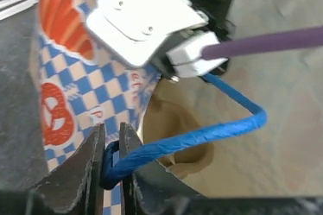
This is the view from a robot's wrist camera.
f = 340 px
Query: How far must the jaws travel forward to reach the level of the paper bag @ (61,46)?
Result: It's 0.107m.
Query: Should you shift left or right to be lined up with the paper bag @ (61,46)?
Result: From what I can see, left.
